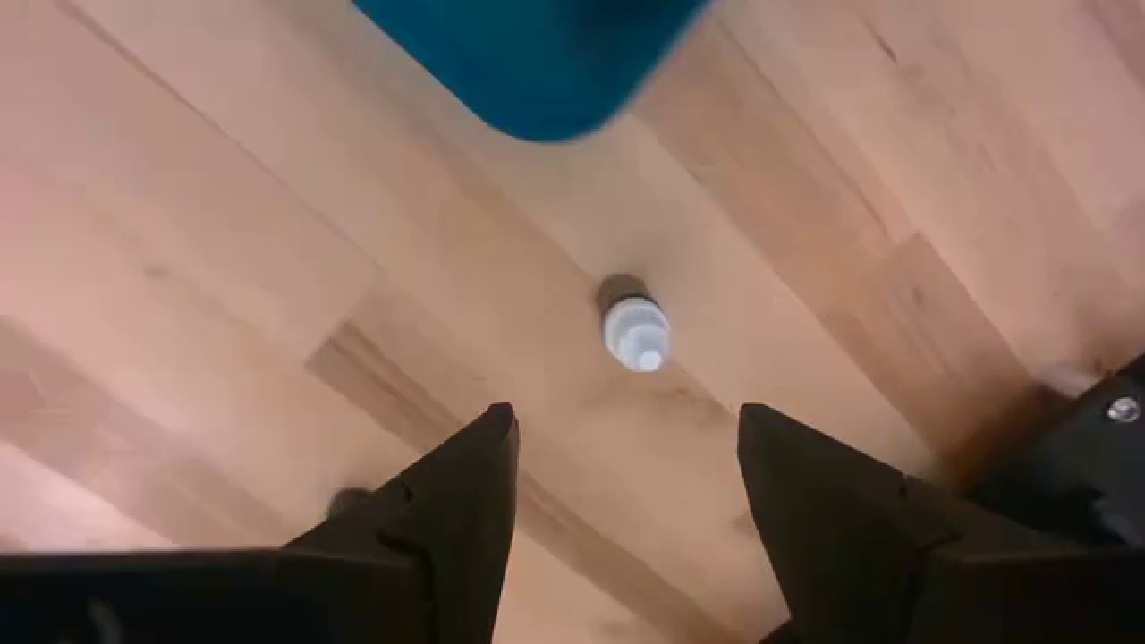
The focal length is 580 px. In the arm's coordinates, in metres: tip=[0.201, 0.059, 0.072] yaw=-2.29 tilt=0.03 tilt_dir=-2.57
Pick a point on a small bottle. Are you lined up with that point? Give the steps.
Small bottle: at (634, 322)
Going straight down, the gripper lands at: (598, 289)
Error right in the image ≈ 0.008 m
Error up in the image ≈ -0.003 m
Image right, in the arm's axes = (cos(yaw), sin(yaw)) = (cos(-2.29), sin(-2.29)) = (-0.659, -0.752)
Image up, in the arm's axes = (-sin(yaw), cos(yaw)) = (0.752, -0.659)
Move = error right × image right + error up × image up = 0.008 × (-0.659, -0.752) + (-0.003) × (0.752, -0.659) = (-0.008, -0.004) m
New position = tip + move = (0.201, 0.059) + (-0.008, -0.004) = (0.193, 0.055) m
Length of the move = √((-0.008)² + (-0.004)²) = 0.009 m
Lined up (within 0.02 m)? 0.009 < 0.02, so yes
